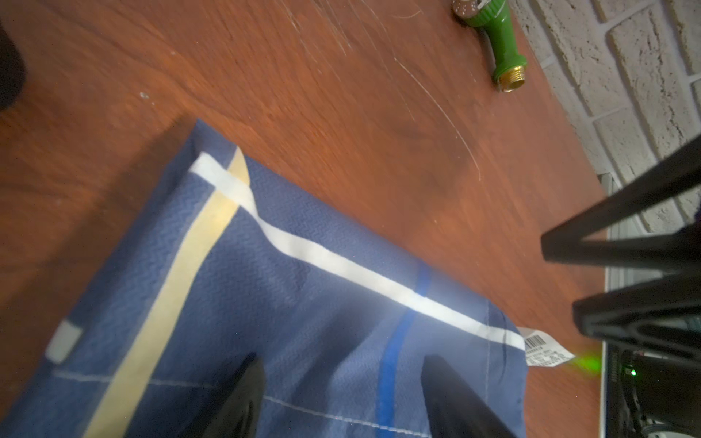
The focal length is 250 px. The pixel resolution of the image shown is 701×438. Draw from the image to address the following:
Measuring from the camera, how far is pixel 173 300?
0.259 feet

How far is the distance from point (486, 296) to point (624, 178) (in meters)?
0.53

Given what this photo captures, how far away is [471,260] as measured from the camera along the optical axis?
0.598 feet

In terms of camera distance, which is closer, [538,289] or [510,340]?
[510,340]

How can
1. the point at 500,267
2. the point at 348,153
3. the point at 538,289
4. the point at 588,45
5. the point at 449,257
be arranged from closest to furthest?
the point at 348,153, the point at 449,257, the point at 500,267, the point at 538,289, the point at 588,45

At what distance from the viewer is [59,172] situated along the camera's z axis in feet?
0.26

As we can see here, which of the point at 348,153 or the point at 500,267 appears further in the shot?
the point at 500,267

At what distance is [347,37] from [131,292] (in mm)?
165

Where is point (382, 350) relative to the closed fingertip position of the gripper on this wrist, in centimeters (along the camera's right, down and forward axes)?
(1.8, 1.2, 3.0)

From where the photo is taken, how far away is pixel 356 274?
0.400ft

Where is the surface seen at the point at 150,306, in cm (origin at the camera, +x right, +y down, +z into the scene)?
(-6.0, 2.5, 7.5)

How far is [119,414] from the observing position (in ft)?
0.23

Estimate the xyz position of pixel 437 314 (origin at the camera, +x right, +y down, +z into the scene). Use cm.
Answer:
(5.4, 5.4, 14.8)

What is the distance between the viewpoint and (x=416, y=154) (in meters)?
0.17

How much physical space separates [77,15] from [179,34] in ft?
0.10

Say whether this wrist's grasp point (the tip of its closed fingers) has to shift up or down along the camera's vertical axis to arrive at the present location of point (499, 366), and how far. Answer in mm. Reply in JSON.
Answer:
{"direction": "down", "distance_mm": 48}

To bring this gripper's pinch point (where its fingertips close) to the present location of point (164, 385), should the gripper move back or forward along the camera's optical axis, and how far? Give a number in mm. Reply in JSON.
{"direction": "back", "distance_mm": 18}

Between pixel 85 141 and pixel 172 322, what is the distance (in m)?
0.07

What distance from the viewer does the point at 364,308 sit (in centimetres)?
12.2

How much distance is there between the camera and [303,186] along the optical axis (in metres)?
0.12

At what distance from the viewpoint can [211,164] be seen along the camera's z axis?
0.09 metres

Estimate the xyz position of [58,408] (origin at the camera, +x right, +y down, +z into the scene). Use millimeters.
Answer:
(-73, 45, 62)

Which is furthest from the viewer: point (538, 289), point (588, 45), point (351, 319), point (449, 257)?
point (588, 45)

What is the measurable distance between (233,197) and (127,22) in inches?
3.10

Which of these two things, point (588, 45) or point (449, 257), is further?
point (588, 45)

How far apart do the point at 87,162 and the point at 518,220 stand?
0.952 ft

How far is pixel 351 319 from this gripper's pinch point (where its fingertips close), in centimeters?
2.3
